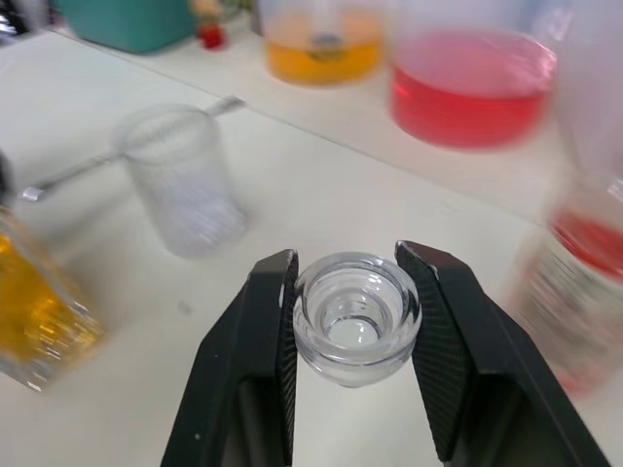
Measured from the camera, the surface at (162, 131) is 10.8 inches away.
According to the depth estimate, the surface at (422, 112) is 14.4 inches from the camera.
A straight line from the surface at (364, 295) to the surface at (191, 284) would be 8.5 inches long.
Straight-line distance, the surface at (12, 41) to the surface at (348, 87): 23.0 inches.
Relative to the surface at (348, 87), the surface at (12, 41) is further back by 5.8 inches.
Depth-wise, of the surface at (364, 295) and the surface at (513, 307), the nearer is the surface at (364, 295).
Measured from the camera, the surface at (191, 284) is 11.0 inches away.
